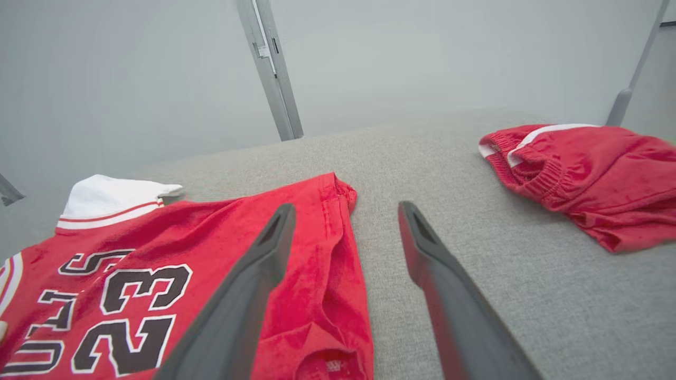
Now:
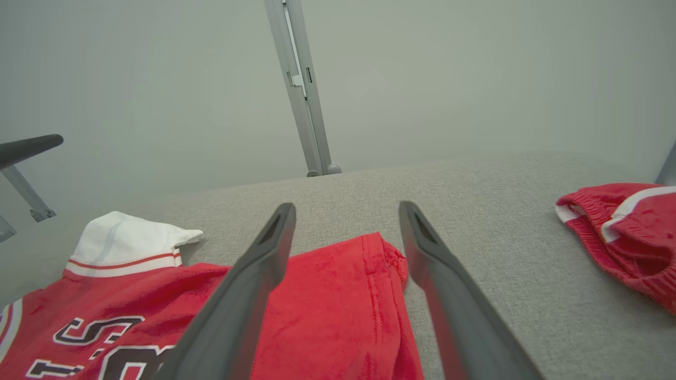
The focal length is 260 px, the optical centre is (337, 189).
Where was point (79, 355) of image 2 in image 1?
[82, 283]
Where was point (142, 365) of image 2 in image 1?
[139, 283]
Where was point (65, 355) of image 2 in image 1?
[70, 284]
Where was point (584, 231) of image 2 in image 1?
[497, 162]
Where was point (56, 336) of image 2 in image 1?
[60, 269]
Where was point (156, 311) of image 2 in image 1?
[146, 242]
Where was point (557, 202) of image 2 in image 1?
[480, 142]
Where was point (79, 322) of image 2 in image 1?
[80, 256]
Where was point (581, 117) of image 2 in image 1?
[530, 82]
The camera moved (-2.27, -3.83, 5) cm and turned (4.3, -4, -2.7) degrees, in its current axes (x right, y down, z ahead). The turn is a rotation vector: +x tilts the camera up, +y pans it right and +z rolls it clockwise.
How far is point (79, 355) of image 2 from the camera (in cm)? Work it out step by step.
In image 1: (82, 283)
Lens distortion: too large to triangulate
Estimated depth ≈ 19.7 cm
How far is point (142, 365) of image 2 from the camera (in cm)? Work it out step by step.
In image 1: (139, 283)
Lens distortion: too large to triangulate
Estimated depth ≈ 19.1 cm
